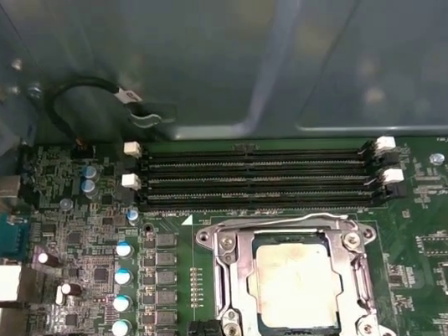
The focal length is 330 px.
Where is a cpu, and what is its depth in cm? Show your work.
Position in the image: (292, 284)
Opposite edges: (248, 285), (340, 285)
Size in the image = 340 - 248 = 92 px
True size ~ 4.9 cm
Distance from the camera = focal length * true size / size in the image = 330 * 4.9 / 92 = 17.6 cm
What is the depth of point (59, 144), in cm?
21.2
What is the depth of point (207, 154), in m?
0.205
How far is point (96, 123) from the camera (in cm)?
19.1
